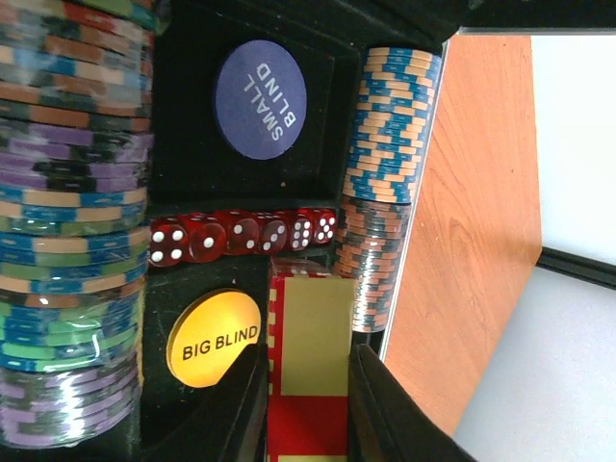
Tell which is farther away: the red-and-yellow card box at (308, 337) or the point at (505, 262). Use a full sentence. Of the red-and-yellow card box at (308, 337) and the point at (505, 262), the one with the larger depth is the point at (505, 262).
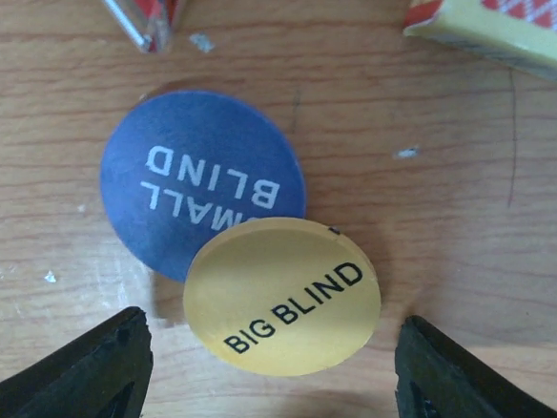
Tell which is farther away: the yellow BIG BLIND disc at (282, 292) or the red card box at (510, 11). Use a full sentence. Of the yellow BIG BLIND disc at (282, 292) and the red card box at (510, 11), the one with the larger depth is the yellow BIG BLIND disc.
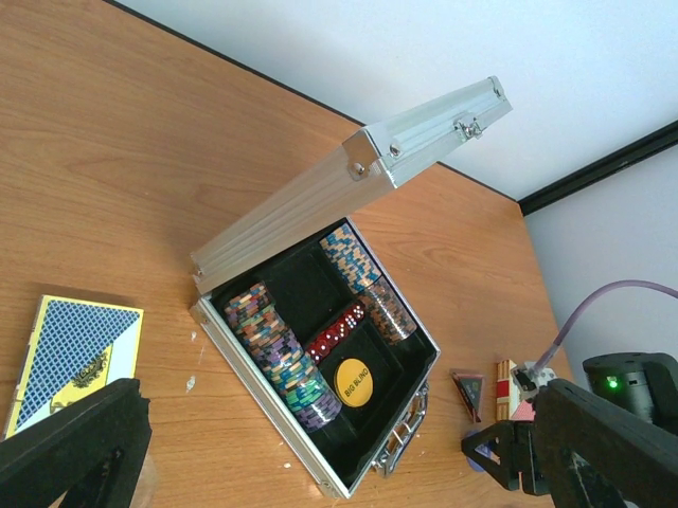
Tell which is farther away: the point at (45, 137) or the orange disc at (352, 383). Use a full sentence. Of the point at (45, 137) and the orange disc at (352, 383), the one with the larger depth is the orange disc at (352, 383).
